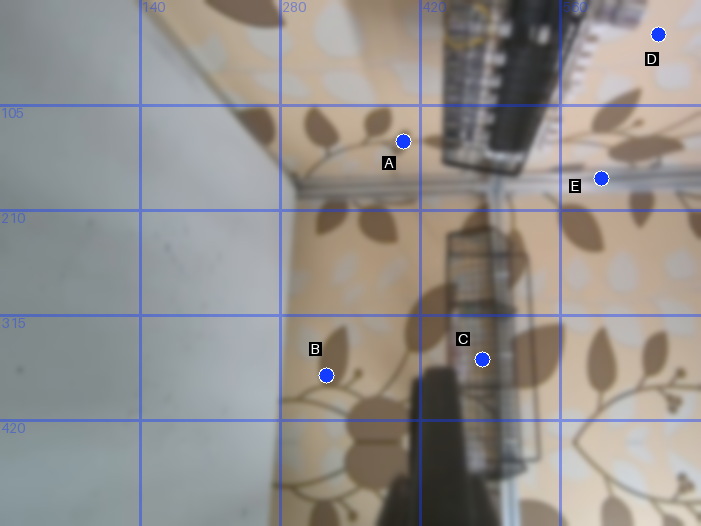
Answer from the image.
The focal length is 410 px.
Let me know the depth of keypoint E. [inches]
29.5 inches
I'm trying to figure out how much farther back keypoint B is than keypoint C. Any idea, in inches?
5.3 inches
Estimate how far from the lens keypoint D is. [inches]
17.5 inches
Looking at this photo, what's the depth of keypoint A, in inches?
29.0 inches
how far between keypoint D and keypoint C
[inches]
20.4 inches
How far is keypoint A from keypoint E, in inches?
16.2 inches
